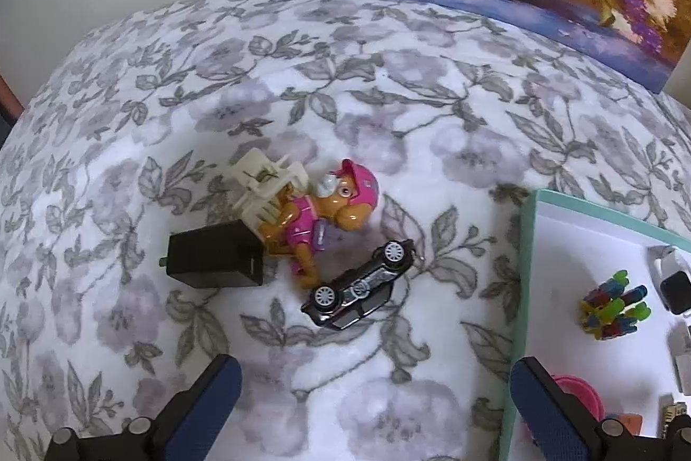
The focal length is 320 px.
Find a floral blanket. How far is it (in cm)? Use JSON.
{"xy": [357, 445], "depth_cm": 16.9}
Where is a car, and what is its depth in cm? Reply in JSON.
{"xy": [342, 301], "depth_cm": 16.8}
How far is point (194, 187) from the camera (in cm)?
22.0
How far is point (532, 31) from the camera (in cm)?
30.4
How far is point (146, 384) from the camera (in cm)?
17.2
